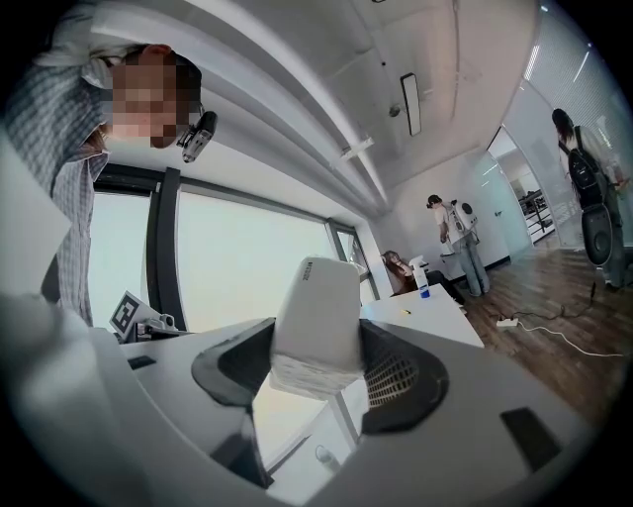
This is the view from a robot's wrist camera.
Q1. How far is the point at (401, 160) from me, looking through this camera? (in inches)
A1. It's 115.4 in away.

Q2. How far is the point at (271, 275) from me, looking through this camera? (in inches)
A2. It's 40.4 in away.

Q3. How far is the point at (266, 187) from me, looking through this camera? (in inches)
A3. It's 39.7 in away.

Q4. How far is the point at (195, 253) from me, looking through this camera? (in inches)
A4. It's 26.6 in away.

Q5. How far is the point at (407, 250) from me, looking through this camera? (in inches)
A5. It's 115.4 in away.

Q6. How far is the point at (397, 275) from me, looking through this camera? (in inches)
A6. It's 78.3 in away.

